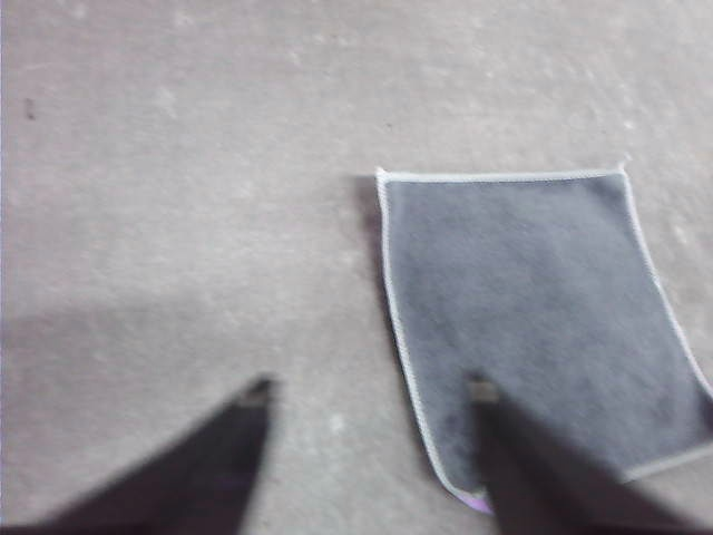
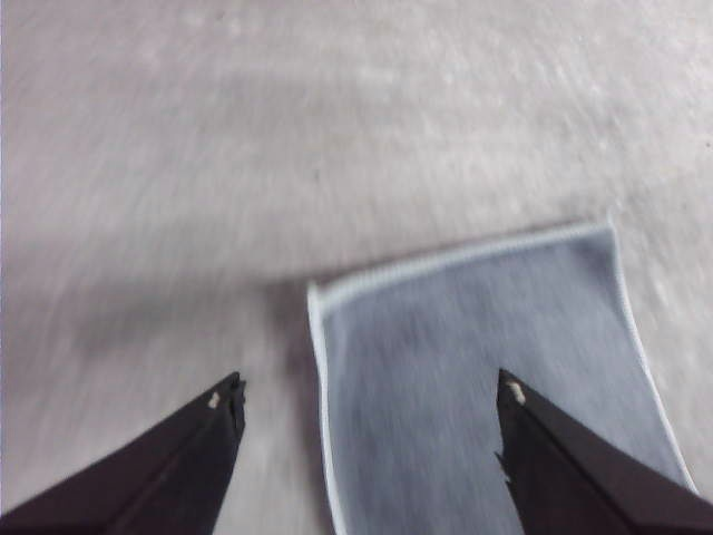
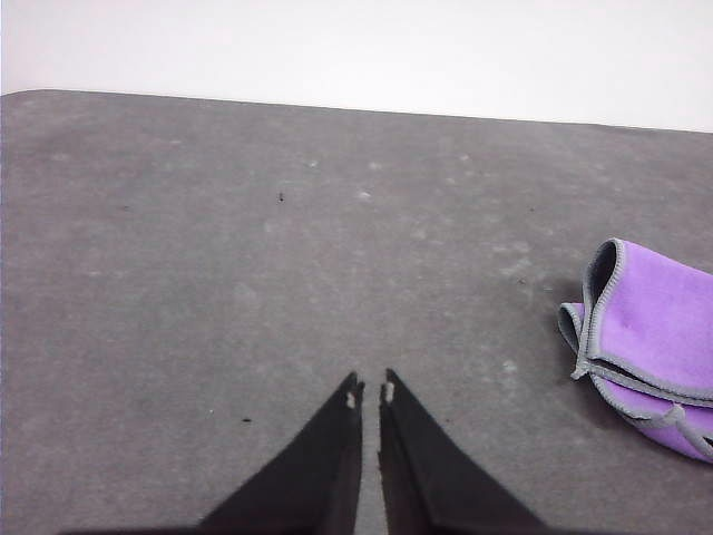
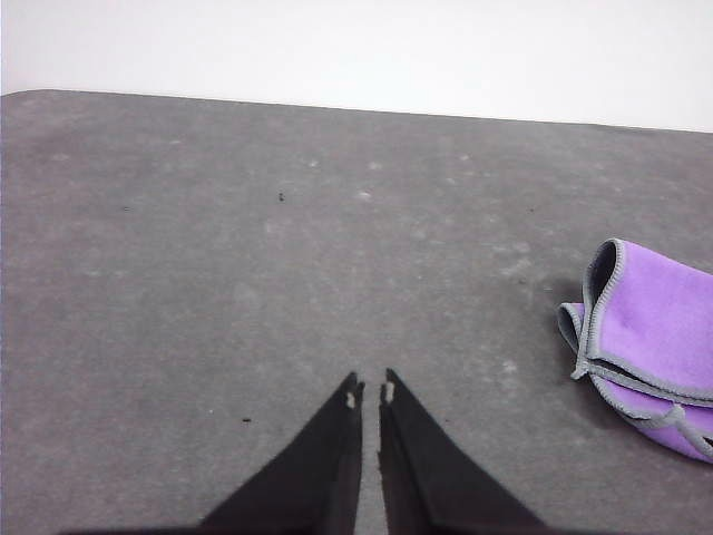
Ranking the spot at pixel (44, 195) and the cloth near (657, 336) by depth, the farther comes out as the spot at pixel (44, 195).
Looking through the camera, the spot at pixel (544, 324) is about 339 mm away.
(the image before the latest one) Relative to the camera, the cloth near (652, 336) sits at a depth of 309 mm.
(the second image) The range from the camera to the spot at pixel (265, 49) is 263 mm.
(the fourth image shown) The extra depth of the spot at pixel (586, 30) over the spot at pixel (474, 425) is 414 mm.
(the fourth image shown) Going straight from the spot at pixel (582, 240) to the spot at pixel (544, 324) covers 142 mm.
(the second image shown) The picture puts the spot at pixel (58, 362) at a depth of 176 mm.
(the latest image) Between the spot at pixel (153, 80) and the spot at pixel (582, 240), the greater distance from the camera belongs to the spot at pixel (153, 80).
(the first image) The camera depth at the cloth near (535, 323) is 362 mm.
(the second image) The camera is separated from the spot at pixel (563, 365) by 307 mm.
